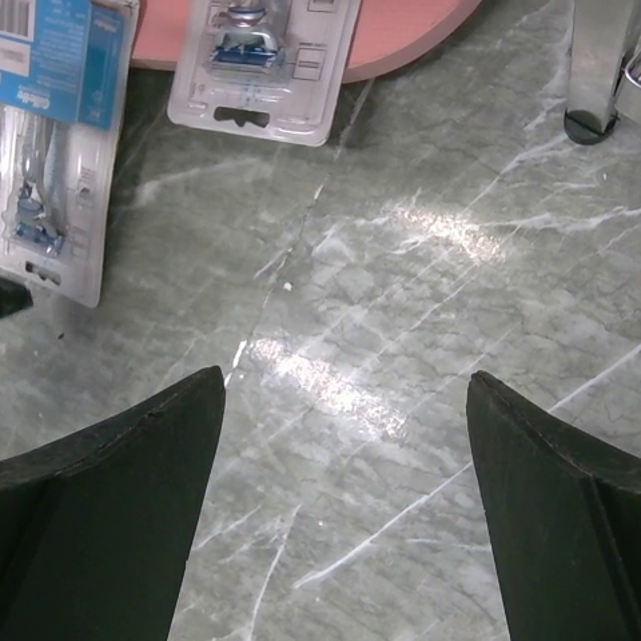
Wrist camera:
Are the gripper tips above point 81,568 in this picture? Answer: Yes.
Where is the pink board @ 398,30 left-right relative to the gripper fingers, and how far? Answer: About 2.3 centimeters to the right, I think.
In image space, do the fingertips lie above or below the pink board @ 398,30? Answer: The fingertips appear below the pink board @ 398,30 in the photo.
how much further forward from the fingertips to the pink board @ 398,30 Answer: 19.0 centimeters ahead.
